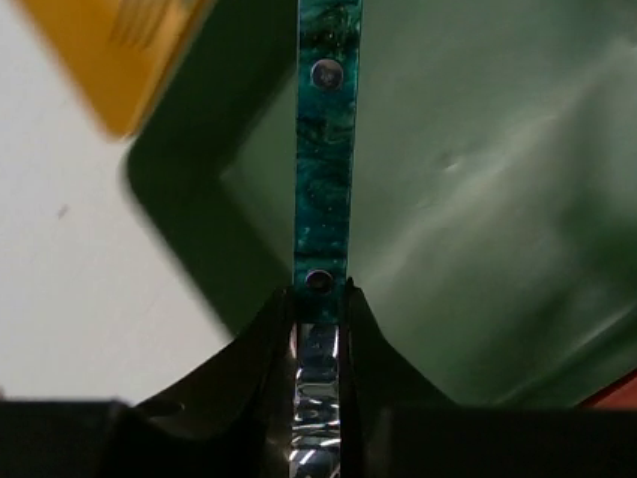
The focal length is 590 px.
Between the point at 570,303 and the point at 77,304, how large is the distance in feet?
1.073

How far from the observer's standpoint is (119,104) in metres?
0.273

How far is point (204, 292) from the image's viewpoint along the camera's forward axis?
245 mm

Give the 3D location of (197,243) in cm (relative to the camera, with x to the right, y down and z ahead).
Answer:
(-5.3, 0.2, 26.3)

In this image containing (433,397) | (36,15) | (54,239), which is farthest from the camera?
(54,239)

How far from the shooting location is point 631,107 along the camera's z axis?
187mm

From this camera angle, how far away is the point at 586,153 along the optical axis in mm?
198

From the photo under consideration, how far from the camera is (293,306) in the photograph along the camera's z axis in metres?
0.127

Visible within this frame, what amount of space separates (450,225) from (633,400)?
0.090 m

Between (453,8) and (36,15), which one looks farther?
(36,15)

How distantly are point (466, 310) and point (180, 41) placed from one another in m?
0.153

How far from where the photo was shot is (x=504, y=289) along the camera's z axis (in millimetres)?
223

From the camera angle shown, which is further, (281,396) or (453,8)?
(453,8)

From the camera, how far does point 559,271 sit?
209mm

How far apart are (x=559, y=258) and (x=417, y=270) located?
0.058 metres

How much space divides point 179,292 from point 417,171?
17.2 centimetres

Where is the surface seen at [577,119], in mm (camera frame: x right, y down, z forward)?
(90, -41, 198)

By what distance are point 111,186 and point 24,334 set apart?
0.568 feet

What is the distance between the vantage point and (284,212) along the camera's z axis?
0.936 ft

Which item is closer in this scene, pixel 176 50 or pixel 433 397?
pixel 433 397

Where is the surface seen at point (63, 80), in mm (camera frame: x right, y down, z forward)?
(-161, -100, 376)

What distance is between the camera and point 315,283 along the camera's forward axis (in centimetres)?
12.1

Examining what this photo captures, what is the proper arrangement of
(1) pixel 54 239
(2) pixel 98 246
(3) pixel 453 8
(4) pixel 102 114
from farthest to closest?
(1) pixel 54 239 > (2) pixel 98 246 > (4) pixel 102 114 > (3) pixel 453 8
